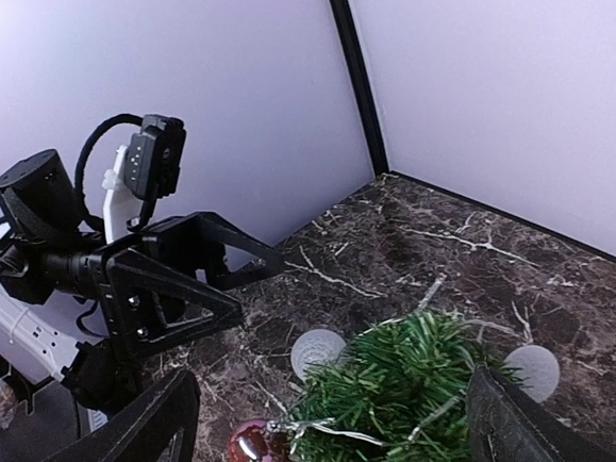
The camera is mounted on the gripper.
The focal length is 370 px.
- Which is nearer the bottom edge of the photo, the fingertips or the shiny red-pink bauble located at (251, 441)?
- The shiny red-pink bauble located at (251, 441).
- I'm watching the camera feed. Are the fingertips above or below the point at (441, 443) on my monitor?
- Above.
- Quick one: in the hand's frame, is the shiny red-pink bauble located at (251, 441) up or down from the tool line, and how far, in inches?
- Down 5.9 in.
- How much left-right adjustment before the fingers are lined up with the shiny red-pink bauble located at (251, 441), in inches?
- Left 2.2 in.
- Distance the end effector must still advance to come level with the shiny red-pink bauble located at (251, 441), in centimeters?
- 6.0 cm.
